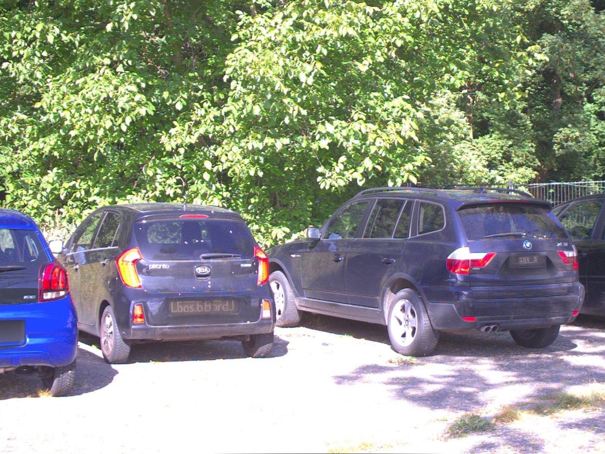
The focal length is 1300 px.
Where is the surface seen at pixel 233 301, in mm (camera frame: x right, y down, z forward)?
(-635, 682, 11920)

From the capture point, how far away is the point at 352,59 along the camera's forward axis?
20266 mm

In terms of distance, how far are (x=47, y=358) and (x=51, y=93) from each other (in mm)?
14098

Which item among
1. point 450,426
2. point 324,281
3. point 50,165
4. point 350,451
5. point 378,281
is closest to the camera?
point 350,451

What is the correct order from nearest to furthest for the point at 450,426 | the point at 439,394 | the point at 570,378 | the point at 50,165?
the point at 450,426
the point at 439,394
the point at 570,378
the point at 50,165

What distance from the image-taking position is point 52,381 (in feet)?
33.4

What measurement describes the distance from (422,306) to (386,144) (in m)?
7.67

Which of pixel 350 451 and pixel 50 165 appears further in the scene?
pixel 50 165

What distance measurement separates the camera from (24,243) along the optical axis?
34.4 feet

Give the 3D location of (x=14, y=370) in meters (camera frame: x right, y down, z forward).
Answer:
(-2.20, 1.09, 9.94)

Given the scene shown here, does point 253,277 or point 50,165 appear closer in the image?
point 253,277

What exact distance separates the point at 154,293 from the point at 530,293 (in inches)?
142

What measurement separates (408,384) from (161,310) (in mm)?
2292

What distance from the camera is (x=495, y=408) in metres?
10.1

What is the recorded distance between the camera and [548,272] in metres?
12.6

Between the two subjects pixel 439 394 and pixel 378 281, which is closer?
pixel 439 394

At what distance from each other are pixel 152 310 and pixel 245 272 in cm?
106

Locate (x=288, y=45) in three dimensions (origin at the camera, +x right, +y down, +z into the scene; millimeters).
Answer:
(-215, -2820, 20325)

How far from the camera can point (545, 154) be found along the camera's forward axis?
3807 centimetres

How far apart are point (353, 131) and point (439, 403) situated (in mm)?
9827

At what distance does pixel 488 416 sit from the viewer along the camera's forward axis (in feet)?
31.4

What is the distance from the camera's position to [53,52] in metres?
20.8

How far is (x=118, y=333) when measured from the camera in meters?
11.9
